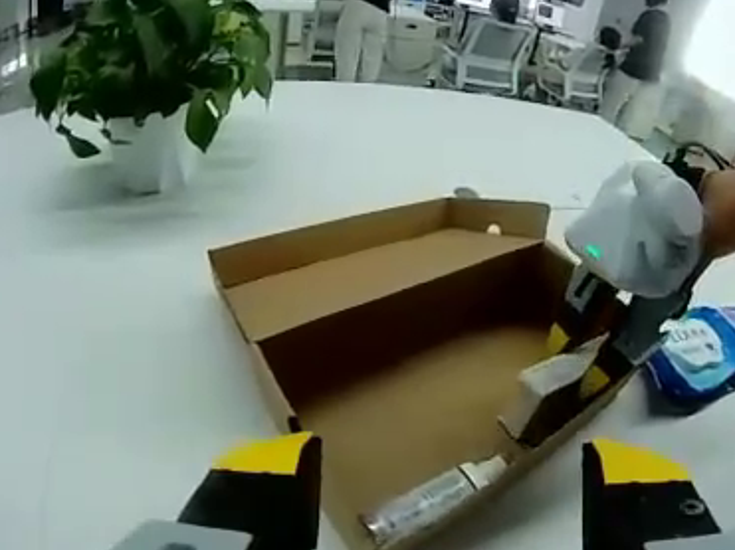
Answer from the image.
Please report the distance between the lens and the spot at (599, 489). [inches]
2.9 inches
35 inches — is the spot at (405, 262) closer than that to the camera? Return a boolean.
true
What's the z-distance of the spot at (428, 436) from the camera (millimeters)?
314 millimeters
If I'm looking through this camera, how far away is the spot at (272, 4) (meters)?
2.659 meters
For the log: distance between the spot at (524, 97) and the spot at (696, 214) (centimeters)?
351.8 centimeters
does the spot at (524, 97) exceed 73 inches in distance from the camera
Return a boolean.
true
